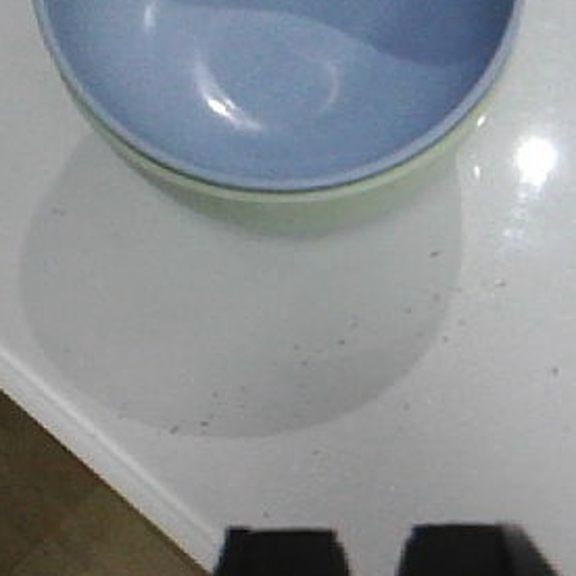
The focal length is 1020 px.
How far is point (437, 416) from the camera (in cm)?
31.0
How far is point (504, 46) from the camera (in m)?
0.28
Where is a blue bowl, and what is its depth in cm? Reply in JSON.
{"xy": [270, 19], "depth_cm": 34.1}
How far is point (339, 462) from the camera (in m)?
0.30
